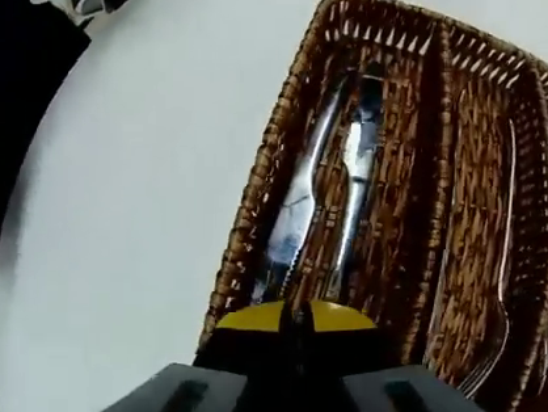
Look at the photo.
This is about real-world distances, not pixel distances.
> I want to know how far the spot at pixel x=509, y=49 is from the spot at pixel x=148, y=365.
338 millimeters.
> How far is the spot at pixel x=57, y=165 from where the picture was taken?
203 millimeters.
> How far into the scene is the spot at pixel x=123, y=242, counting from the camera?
175 millimeters.
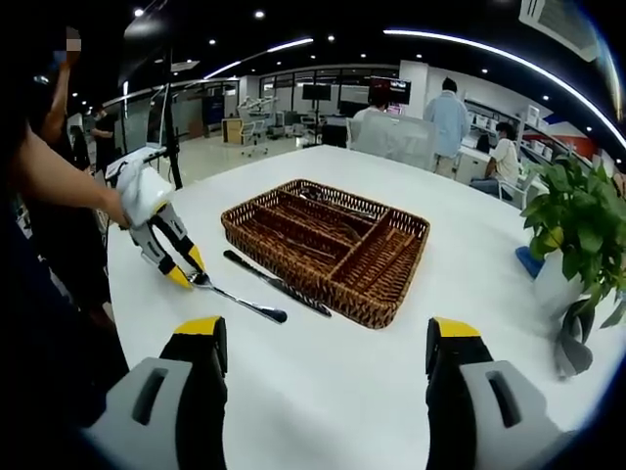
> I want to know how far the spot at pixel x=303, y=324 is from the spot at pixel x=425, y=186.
673 millimeters.
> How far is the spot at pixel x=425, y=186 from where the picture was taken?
702 millimeters.
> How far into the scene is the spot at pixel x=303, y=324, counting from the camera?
248 millimeters.
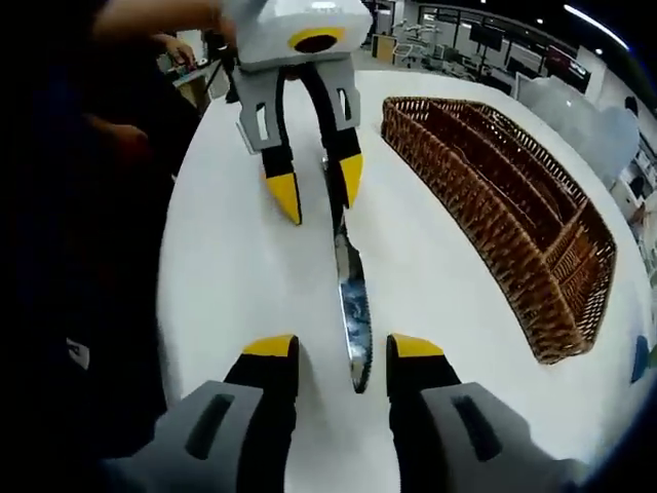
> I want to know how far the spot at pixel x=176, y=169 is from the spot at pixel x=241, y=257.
222 millimeters.
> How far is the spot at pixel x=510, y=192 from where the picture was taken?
182 millimeters.
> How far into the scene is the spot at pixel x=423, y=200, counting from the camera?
199 millimeters.
